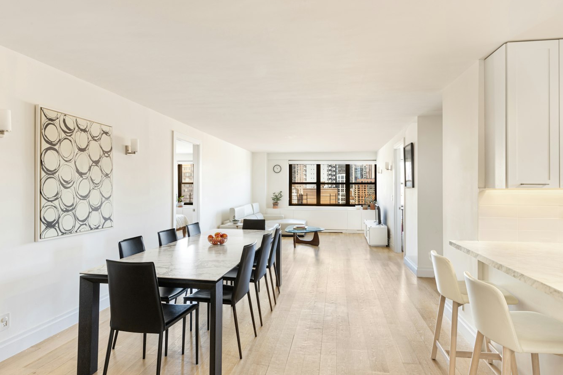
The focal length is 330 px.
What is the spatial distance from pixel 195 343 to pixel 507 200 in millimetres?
2708

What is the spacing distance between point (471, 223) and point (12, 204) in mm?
3728

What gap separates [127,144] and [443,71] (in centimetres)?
348

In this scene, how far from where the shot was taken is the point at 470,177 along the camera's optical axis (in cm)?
273

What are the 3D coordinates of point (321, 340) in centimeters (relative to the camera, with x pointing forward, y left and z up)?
(281, -34, -132)

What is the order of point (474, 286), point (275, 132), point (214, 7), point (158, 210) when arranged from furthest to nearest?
point (275, 132)
point (158, 210)
point (214, 7)
point (474, 286)

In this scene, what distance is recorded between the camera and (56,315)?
9.90 feet

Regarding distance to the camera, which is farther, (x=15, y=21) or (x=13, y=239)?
(x=13, y=239)

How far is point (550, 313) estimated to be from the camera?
1779 millimetres

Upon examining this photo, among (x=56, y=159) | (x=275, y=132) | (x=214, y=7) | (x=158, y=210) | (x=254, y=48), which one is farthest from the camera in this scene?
(x=275, y=132)

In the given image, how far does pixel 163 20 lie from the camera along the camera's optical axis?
6.71ft

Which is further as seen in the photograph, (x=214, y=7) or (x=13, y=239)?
(x=13, y=239)

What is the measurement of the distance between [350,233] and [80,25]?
26.3ft

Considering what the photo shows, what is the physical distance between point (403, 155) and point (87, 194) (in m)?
4.92

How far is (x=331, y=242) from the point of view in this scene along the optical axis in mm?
7742

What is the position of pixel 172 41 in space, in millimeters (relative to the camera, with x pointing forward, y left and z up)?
(2346, 778, 1045)

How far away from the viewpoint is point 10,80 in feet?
8.55

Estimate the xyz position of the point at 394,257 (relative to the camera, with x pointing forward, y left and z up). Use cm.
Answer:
(608, -214, -131)

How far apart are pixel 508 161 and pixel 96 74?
358cm

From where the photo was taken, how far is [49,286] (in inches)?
116

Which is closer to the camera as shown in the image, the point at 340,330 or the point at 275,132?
the point at 340,330

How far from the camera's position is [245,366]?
242 centimetres

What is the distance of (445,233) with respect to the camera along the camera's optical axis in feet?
10.9
